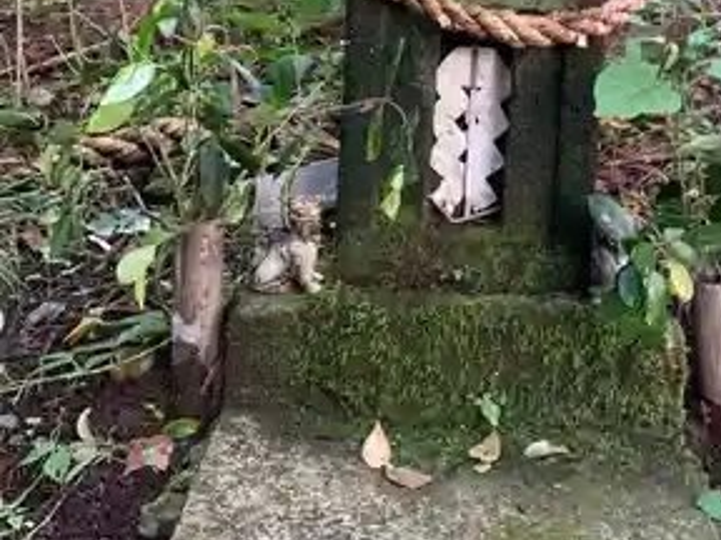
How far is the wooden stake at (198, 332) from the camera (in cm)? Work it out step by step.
Edge pixels: (203, 220), (191, 417)
True span ≈ 34.8 cm
Span in pixels = √((203 − 191)² + (417 − 220)²) = 197 px
Focal length ≈ 1250 px
Distance from the camera = focal length × true span / span in pixels = 1250 × 34.8 / 197 = 220.8 cm
